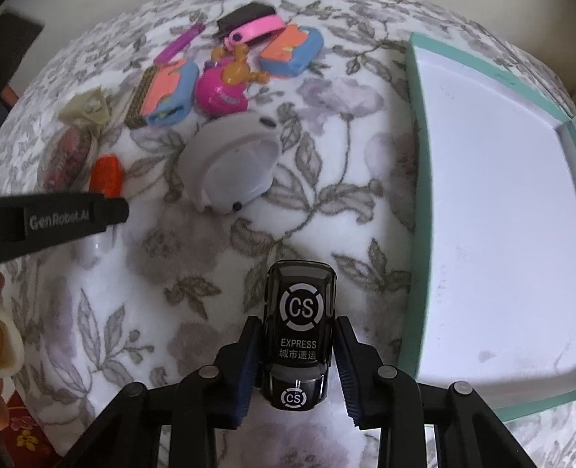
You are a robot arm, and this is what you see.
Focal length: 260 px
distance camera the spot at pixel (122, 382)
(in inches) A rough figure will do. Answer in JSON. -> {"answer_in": 5}
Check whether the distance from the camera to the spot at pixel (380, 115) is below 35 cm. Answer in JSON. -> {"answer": true}
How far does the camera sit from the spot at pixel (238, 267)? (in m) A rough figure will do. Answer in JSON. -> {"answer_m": 0.14}
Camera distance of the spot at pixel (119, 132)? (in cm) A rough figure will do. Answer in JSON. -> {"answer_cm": 19}
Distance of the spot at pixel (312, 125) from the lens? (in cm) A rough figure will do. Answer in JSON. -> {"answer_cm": 17}
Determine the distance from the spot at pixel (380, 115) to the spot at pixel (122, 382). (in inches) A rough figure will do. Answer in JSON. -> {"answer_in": 10}
